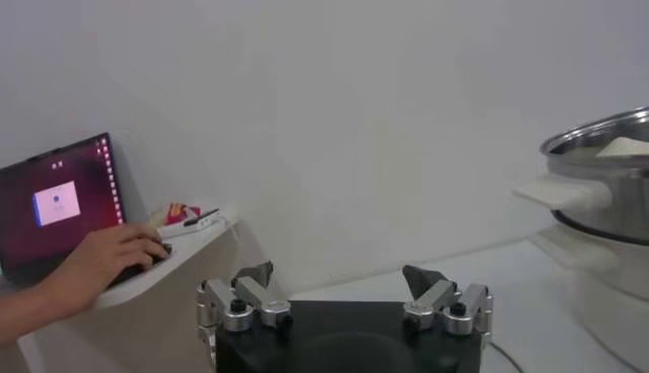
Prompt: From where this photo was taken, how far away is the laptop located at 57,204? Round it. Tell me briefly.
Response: 73 centimeters, roughly.

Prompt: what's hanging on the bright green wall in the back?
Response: Nothing, and the wall is whitish-grey.

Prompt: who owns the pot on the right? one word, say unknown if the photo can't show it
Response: Unknown

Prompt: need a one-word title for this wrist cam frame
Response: Workspace

